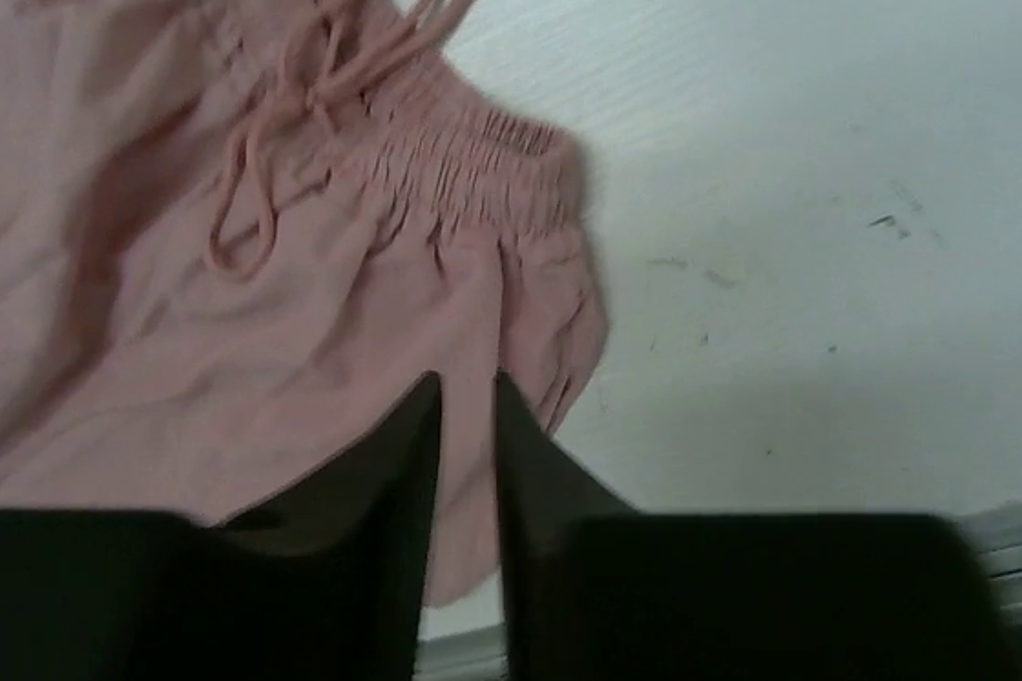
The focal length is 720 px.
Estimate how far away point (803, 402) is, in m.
0.299
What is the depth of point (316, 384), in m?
0.337
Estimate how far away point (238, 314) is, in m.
0.342
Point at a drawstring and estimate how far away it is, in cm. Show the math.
Pixel: (296, 99)
Opposite edges: (304, 15), (382, 77)
Size in pixels = √((382 - 304)² + (77 - 15)²) = 100 px
Real size ≈ 4.4 cm
Depth = focal length · real size / size in pixels = 720 · 4.4 / 100 = 31.7 cm
